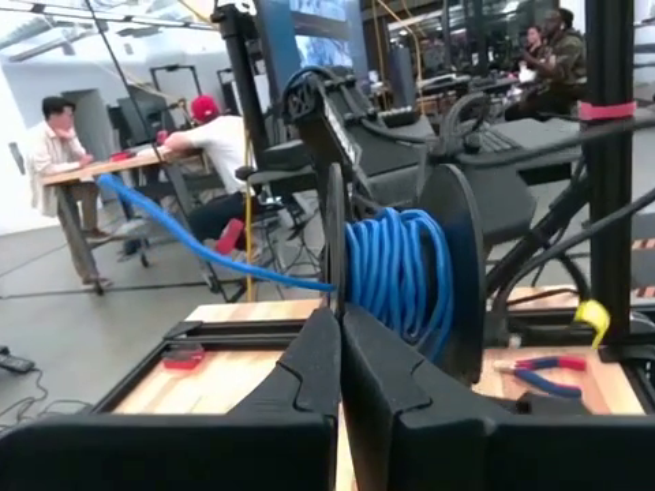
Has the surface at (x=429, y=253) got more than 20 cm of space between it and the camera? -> no
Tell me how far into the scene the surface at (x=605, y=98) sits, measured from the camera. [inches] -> 19.8 in
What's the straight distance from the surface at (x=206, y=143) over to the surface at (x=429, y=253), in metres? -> 2.728 m
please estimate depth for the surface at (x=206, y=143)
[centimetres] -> 267.7 cm
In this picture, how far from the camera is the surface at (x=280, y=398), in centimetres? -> 6.0 cm
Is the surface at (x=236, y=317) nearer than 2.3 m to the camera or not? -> yes
